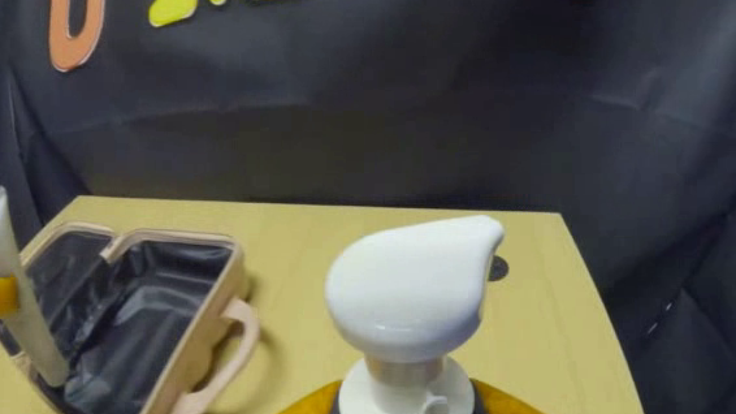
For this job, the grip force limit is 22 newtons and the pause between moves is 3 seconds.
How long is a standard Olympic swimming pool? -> A standard Olympic swimming pool is 50 metres long.
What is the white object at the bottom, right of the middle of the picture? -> A pump dispenser top
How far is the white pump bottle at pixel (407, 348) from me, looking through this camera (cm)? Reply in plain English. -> Looks like 8.0 centimeters.
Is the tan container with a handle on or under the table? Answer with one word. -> On
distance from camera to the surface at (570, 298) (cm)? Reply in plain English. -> The depth is 48.7 centimeters.
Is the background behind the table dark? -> Yes, the background behind the table is dark.
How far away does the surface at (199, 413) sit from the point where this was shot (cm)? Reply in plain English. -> Its depth is about 33.1 centimeters.
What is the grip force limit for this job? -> The grip force limit is 22 newtons.
